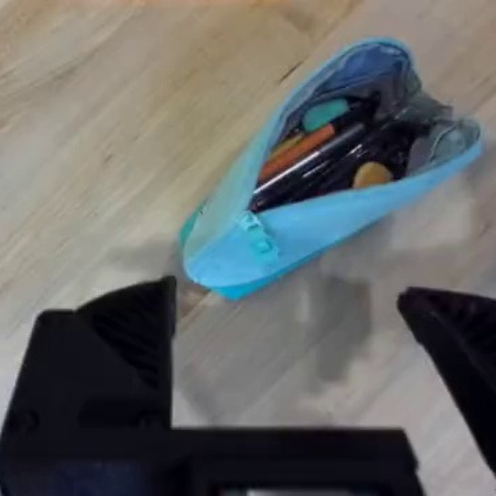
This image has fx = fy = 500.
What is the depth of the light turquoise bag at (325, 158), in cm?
38.2
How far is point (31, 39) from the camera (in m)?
0.458
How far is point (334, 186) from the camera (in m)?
0.394
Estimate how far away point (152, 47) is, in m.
0.451
